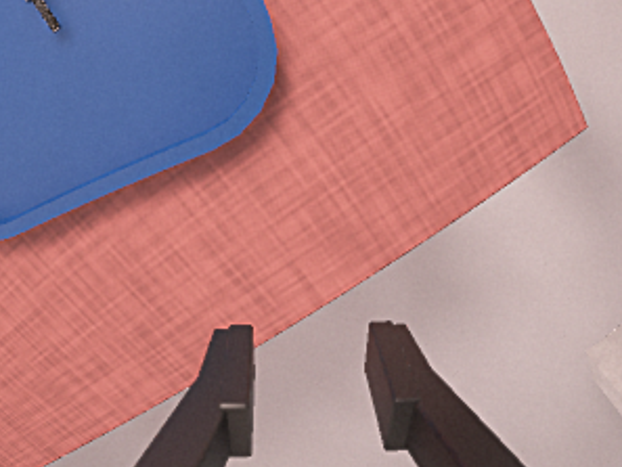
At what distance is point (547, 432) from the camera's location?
1.415m

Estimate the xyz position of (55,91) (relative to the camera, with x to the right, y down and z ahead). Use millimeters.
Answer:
(-116, -67, 195)

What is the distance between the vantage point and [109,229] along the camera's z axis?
227 mm

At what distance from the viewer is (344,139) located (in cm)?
22.2

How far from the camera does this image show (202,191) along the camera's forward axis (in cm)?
22.5

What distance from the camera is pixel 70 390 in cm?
26.5

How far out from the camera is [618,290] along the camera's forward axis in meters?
1.210

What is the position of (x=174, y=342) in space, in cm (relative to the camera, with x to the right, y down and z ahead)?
(-7.5, 6.1, 25.7)

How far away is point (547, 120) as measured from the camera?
0.228m

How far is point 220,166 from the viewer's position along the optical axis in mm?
221

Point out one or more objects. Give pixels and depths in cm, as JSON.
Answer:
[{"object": "bolt", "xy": [40, 7], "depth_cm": 17.3}, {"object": "tray", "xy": [30, 86], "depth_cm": 19.2}]
